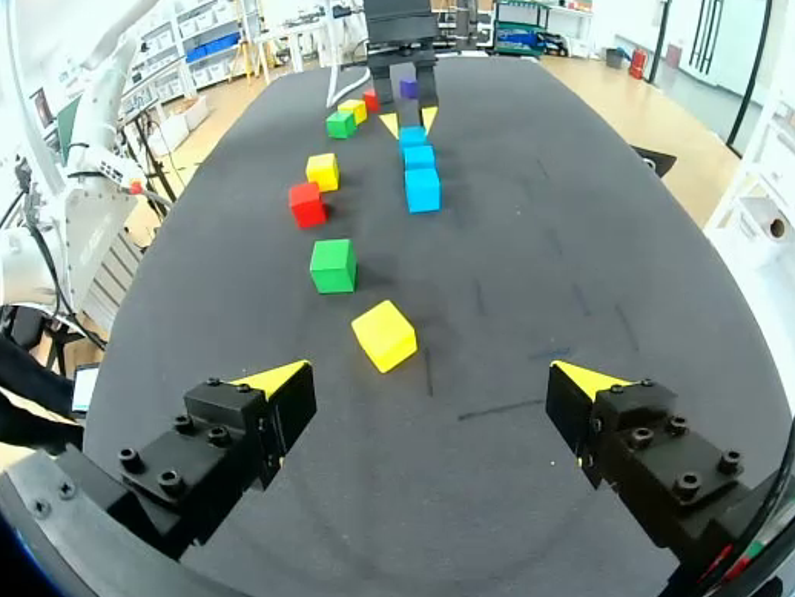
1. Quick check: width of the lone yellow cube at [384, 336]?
About 33 millimetres
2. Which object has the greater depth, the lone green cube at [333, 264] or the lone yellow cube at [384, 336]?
The lone green cube
